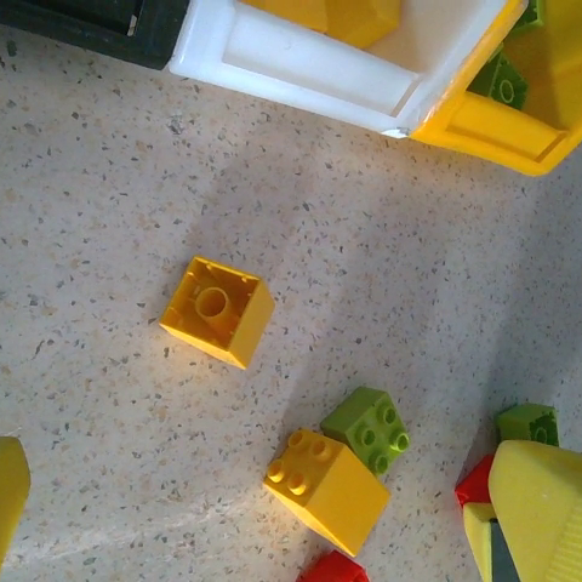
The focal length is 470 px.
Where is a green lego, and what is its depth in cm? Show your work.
Location: (366, 427)
Endpoints: (342, 402), (401, 452)
Apparent span = √((401 - 342)² + (452 - 402)²) = 77 px
Physical span ≈ 3.6 cm
Distance from the camera = focal length × physical span / apparent span = 470 × 3.6 / 77 = 22.0 cm
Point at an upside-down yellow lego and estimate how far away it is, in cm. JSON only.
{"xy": [215, 309], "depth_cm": 18.5}
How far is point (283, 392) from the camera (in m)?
0.221
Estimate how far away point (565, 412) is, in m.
0.348
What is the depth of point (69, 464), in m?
0.173
